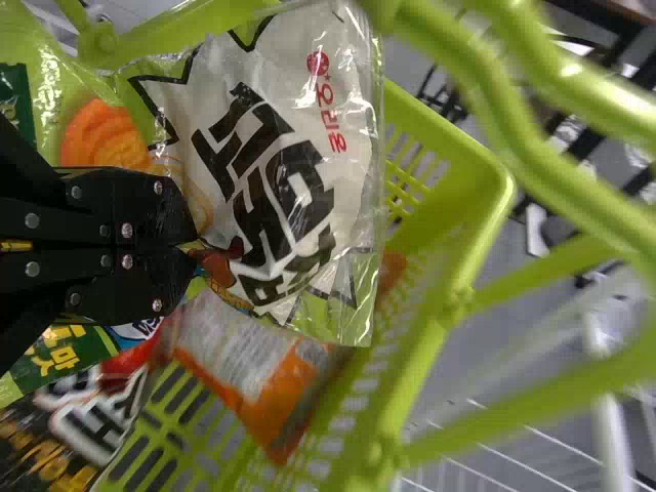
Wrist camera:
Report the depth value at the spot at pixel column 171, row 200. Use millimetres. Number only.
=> 151
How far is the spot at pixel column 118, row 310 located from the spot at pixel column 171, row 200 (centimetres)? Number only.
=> 4.5
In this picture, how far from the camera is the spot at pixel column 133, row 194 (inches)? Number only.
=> 5.2
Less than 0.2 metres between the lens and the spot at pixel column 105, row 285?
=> yes
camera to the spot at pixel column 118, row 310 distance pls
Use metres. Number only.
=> 0.126
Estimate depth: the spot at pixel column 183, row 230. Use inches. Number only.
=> 6.3
